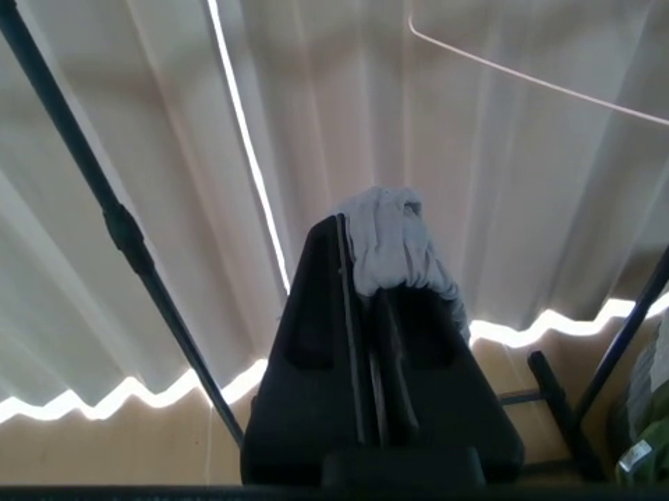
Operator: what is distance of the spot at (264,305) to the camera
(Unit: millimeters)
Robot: Its depth is about 1029 millimeters.
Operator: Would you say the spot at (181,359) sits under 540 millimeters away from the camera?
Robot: nope
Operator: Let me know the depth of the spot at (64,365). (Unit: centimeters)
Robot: It's about 108.2 centimeters away.
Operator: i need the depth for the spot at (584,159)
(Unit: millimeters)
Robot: It's about 839 millimeters away.
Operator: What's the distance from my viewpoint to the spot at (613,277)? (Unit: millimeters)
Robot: Approximately 1106 millimeters.
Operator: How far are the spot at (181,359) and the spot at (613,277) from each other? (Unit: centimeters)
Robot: Close to 109.8 centimeters.
